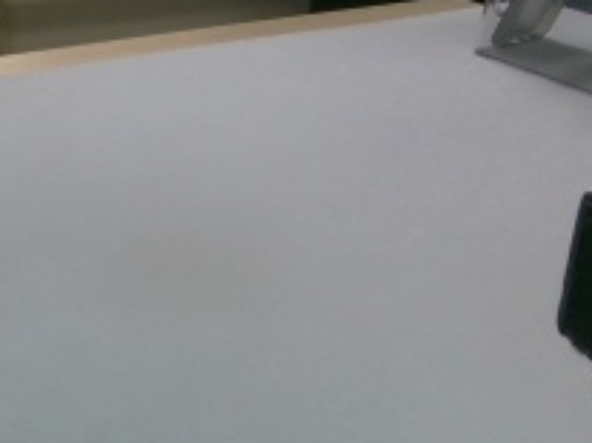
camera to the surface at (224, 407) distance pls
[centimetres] roughly 19.6 centimetres
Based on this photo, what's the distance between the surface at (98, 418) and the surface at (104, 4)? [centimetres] roughly 154.6 centimetres
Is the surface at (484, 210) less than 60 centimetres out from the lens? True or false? true
